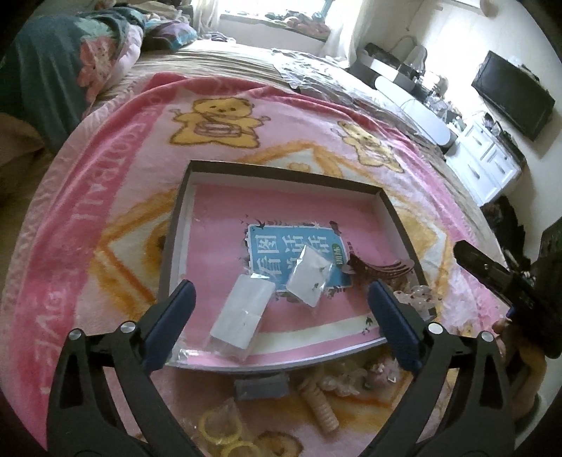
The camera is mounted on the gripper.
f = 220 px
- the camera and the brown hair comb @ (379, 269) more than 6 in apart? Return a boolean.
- True
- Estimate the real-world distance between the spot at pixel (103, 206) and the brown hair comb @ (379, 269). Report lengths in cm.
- About 35.9 cm.
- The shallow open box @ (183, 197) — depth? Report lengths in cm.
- 22.2 cm from the camera.
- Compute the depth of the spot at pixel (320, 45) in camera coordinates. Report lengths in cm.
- 196.8 cm.
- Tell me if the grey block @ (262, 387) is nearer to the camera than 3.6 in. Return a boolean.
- False
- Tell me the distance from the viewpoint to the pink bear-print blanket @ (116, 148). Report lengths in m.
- It's roughly 0.264 m from the lens.
